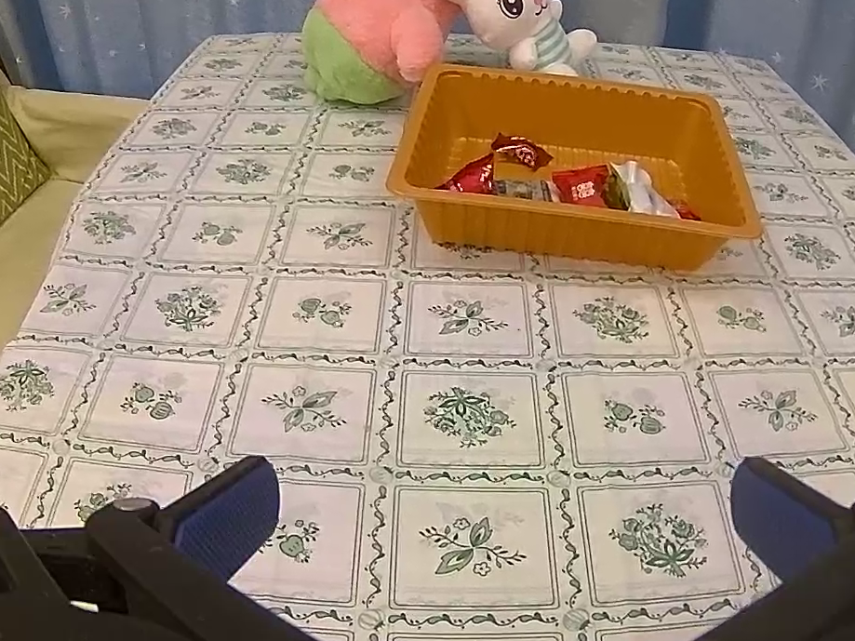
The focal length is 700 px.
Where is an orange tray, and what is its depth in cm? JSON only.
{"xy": [672, 132], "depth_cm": 62.7}
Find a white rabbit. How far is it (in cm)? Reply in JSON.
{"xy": [506, 6], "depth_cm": 66.3}
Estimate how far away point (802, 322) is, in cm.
49.6
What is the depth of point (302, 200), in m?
0.56
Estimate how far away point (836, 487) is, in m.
0.38
